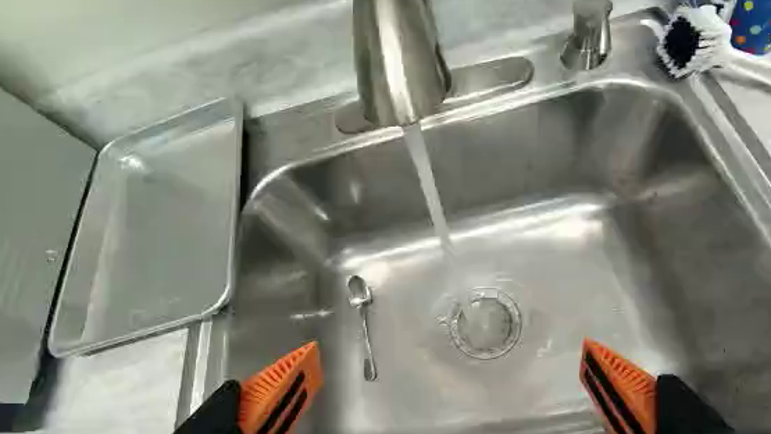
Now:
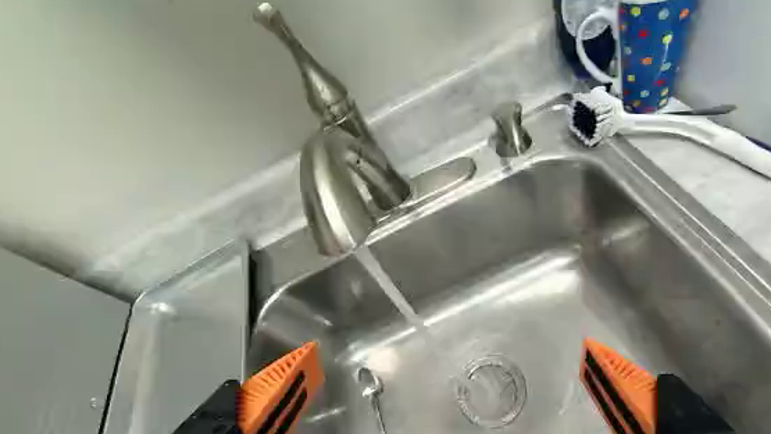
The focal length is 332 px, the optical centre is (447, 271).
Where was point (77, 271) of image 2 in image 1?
[33, 98]
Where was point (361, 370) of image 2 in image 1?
[353, 278]
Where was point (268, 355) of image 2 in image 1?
[259, 241]
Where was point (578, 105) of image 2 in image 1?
[680, 20]
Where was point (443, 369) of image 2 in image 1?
[440, 293]
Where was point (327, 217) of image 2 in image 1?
[385, 69]
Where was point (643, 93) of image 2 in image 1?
[754, 29]
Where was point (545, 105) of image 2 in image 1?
[631, 15]
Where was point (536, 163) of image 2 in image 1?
[609, 84]
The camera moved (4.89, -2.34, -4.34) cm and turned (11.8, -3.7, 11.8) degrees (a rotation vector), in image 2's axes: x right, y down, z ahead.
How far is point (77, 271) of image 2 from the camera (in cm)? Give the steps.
Match in image 1: (33, 98)
Lens distortion: too large to triangulate
Estimated depth ≈ 51.1 cm
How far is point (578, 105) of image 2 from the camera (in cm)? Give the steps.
Match in image 1: (680, 20)
Lens distortion: small
Corrected for the turn = (680, 20) rotated by (-11.8, 3.7, -11.8) degrees = (634, 68)
Disparity in x = 634 - 578 = 56 px
Pixels from centre = 634 - 447 = 187 px
Depth = (focal length * move right - pixels from centre * move ahead) / disparity = (332 * 4.89 - 187 * (-4.34)) / 56 = (1623.48 - (-811.58)) / 56 = 2435.06 / 56 = 43.5 cm
